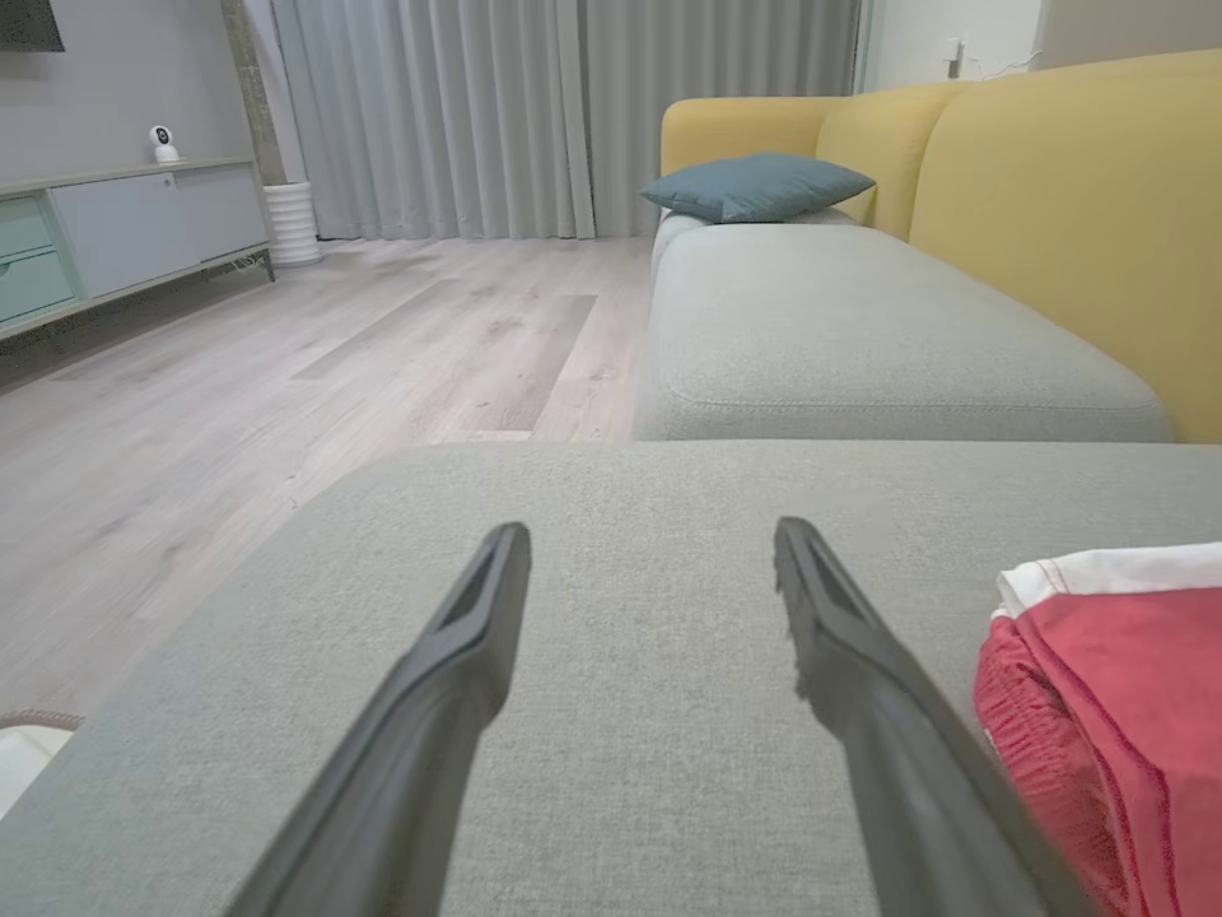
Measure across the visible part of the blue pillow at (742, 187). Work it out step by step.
Actual span ≈ 63.4 cm
Endpoints: (644, 187), (868, 187)
Span in pixels = 868 − 644 = 224 px
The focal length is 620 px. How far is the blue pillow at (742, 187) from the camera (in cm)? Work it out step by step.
Depth = focal length × actual span / span in pixels = 620 × 63.4 / 224 = 175.5 cm
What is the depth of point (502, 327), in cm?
203.3
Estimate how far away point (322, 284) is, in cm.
263.6
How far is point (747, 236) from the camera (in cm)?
134.3
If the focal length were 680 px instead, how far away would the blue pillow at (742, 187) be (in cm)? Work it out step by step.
Depth = focal length × actual span / span in pixels = 680 × 63.4 / 224 = 192.5 cm
